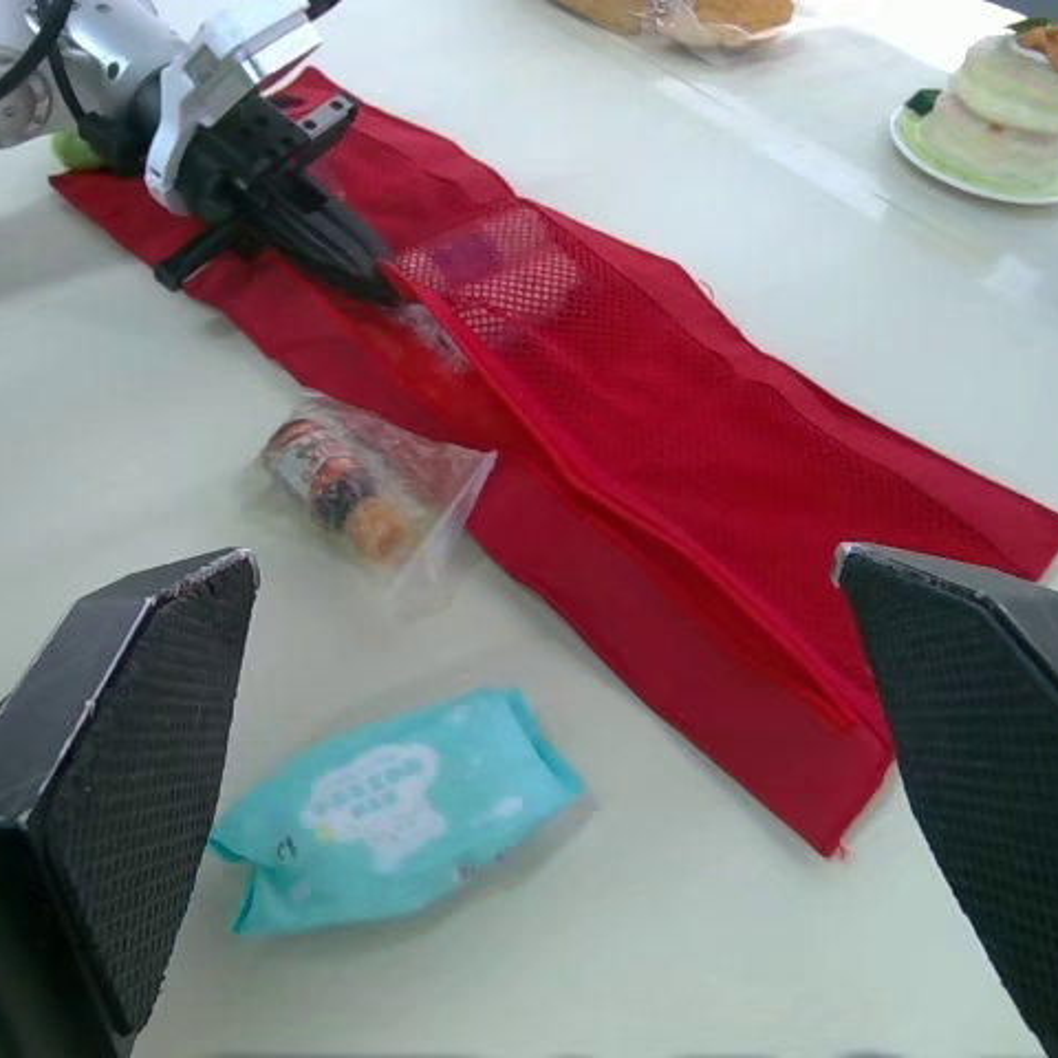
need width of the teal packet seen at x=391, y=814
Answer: 5.2cm
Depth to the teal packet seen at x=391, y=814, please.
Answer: 23.5cm
